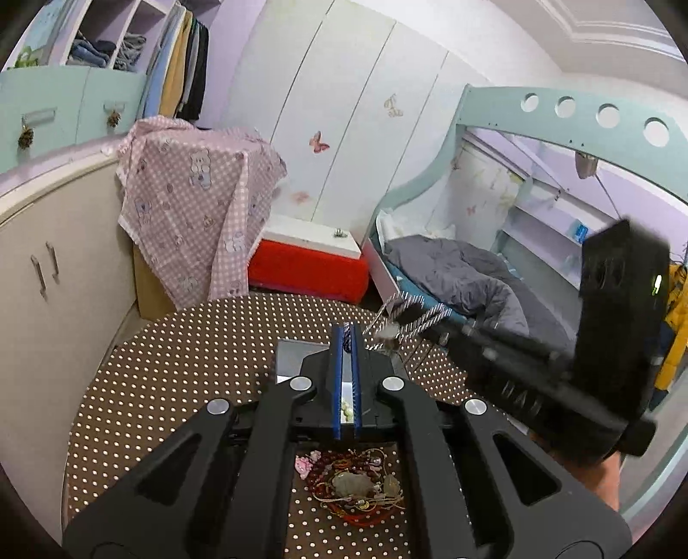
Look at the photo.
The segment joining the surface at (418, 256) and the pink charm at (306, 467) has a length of 1.31 metres.
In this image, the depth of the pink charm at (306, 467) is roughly 0.19 metres.
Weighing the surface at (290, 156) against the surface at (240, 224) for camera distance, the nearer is the surface at (240, 224).
